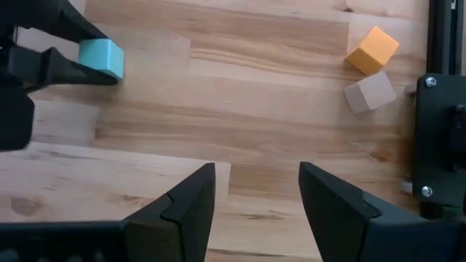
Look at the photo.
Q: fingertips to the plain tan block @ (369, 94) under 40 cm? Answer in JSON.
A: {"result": true}
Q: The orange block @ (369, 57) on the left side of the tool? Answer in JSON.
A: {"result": false}
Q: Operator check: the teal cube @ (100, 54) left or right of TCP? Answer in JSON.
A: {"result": "left"}
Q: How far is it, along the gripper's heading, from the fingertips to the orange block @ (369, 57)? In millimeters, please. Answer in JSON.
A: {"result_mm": 147}
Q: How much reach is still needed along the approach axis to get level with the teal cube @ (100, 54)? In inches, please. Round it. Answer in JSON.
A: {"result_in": 5}
